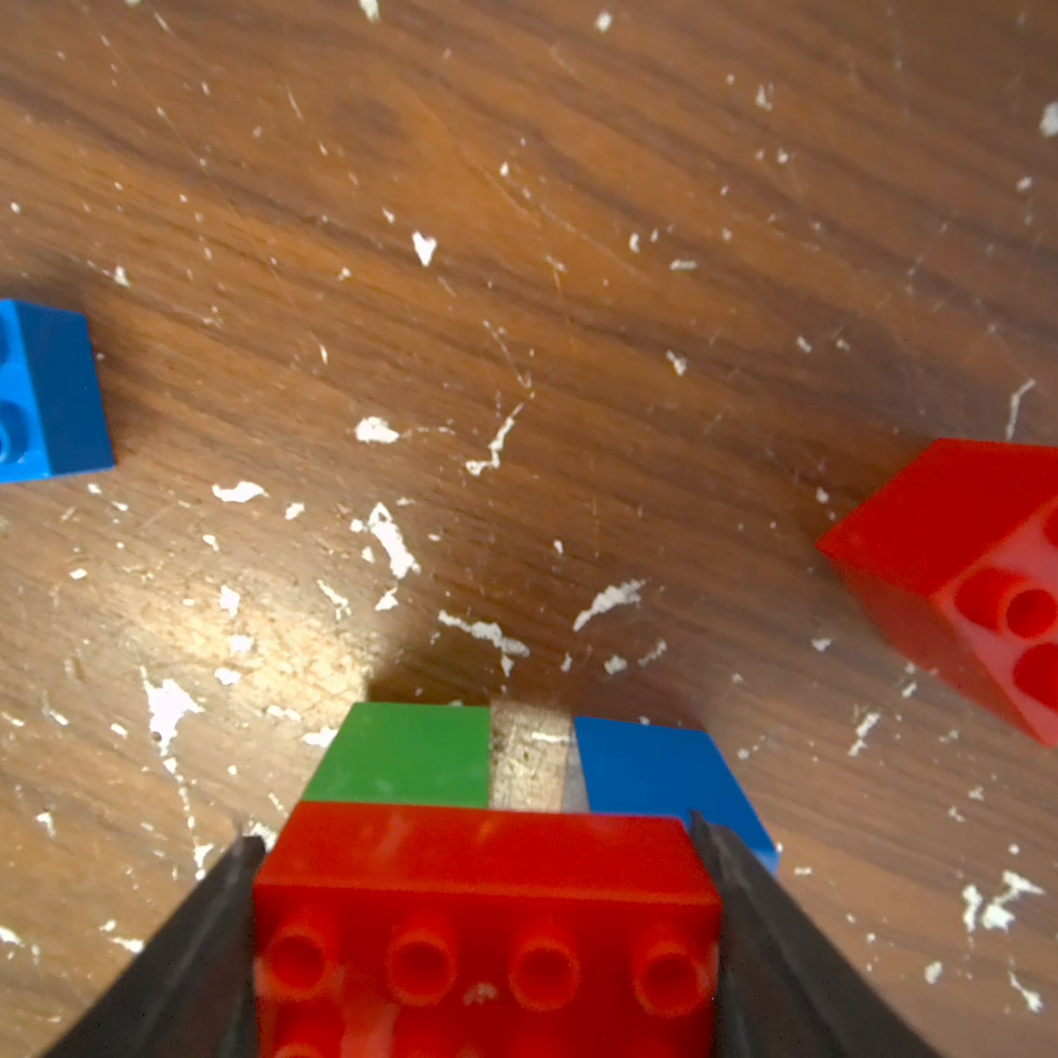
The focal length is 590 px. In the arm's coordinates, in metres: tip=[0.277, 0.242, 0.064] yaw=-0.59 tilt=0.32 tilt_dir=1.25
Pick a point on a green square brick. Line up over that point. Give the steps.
Green square brick: pixel (409, 755)
Spot straight below the gripper: (466, 872)
Error right in the image ≈ -0.012 m
Error up in the image ≈ 0.009 m
Image right, in the arm's axes = (cos(yaw), sin(yaw)) = (cos(-0.59), sin(-0.59)) = (0.831, -0.556)
Image up, in the arm's axes = (-sin(yaw), cos(yaw)) = (0.556, 0.831)
Move = error right * image right + error up * image up = -0.012 * (0.831, -0.556) + 0.009 * (0.556, 0.831) = (-0.005, 0.014) m
Goal = tip + move = (0.277, 0.242) + (-0.005, 0.014) = (0.272, 0.256) m
Distance to move = sqrt((-0.005)^2 + 0.014^2) = 0.015 m
Lined up before the move (within 0.02 m)? 0.015 < 0.02, so yes
